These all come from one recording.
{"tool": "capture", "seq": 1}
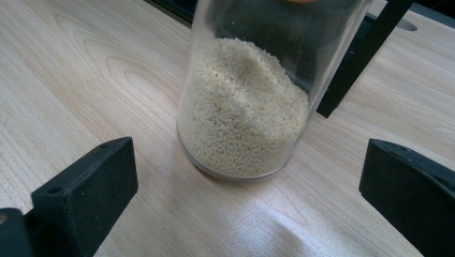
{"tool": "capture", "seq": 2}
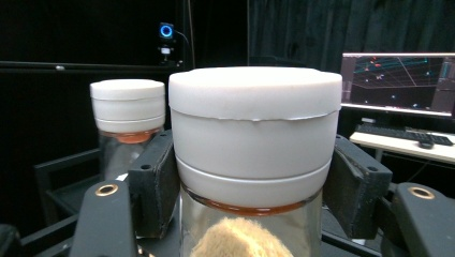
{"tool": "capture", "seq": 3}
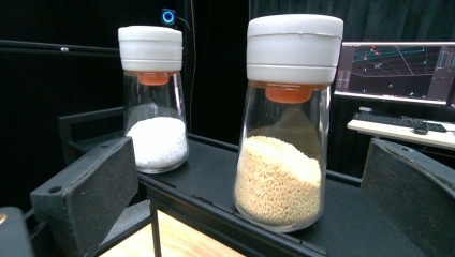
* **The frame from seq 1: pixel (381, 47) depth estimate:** 0.29m
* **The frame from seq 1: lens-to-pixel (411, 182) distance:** 0.07m
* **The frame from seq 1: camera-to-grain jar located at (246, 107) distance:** 0.10m
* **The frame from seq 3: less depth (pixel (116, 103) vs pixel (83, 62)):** Pixel (83, 62)
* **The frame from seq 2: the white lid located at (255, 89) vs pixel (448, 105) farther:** Pixel (448, 105)
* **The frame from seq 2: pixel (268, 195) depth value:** 0.06m
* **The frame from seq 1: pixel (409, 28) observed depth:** 0.36m
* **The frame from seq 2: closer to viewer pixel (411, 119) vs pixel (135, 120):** Pixel (135, 120)
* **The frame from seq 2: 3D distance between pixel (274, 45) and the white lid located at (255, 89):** 2.10m
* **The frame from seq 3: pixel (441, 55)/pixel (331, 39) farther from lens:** Pixel (441, 55)
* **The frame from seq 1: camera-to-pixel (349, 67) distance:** 0.16m
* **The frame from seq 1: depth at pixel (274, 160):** 0.12m
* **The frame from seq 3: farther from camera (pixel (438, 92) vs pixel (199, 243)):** Pixel (438, 92)
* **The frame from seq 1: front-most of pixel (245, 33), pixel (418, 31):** Pixel (245, 33)
